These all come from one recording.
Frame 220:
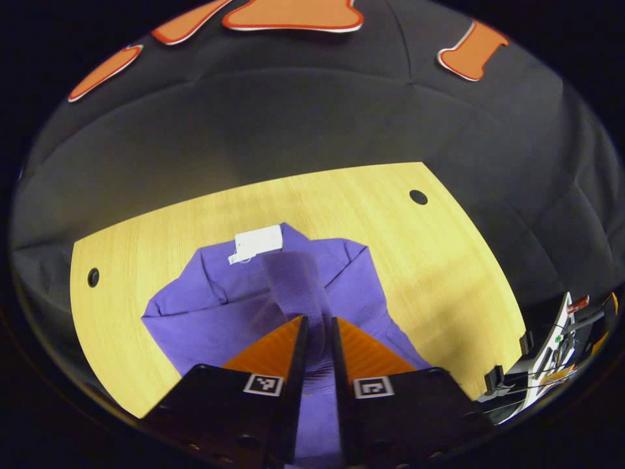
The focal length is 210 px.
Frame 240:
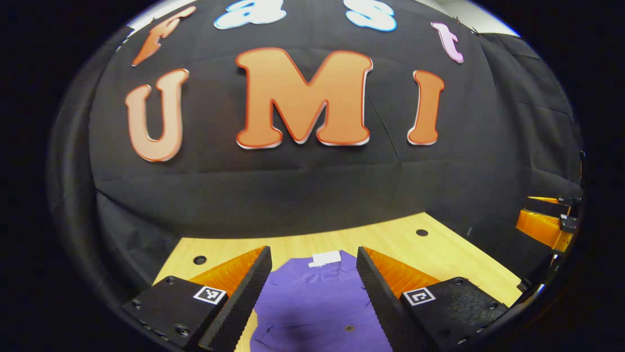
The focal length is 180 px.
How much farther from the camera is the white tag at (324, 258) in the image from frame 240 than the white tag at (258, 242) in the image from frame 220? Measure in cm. 14.8 cm
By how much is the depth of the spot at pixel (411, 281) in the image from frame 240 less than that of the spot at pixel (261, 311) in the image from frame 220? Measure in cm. 23.6 cm
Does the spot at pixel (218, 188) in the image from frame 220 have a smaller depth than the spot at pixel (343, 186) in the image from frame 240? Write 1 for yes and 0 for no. 1
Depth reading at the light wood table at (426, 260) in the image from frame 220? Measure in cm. 40.5 cm
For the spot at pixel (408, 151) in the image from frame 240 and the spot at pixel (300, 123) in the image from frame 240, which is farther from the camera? The spot at pixel (408, 151) in the image from frame 240
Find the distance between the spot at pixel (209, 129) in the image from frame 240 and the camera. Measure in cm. 44.8 cm
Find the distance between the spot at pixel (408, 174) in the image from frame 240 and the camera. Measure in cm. 64.0 cm
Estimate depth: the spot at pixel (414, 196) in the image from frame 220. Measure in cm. 51.0 cm
